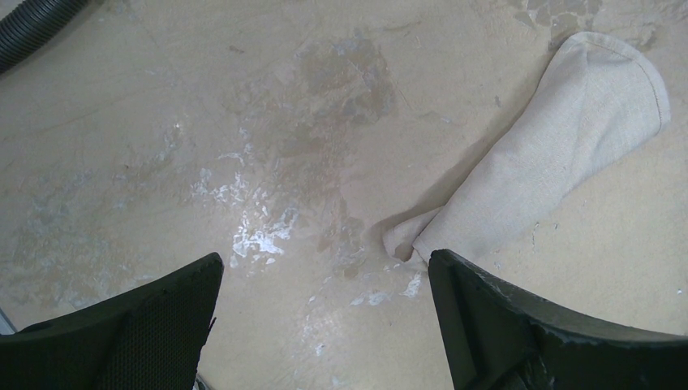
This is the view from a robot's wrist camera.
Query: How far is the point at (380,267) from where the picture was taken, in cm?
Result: Approx. 32.9 centimetres.
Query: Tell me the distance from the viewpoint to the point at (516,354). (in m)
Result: Approx. 0.081 metres.
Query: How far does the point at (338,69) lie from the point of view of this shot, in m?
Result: Approx. 0.304 metres.
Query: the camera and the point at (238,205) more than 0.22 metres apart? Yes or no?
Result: Yes.
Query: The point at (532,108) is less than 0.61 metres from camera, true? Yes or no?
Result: Yes.
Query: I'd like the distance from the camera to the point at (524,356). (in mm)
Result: Approx. 77 millimetres.
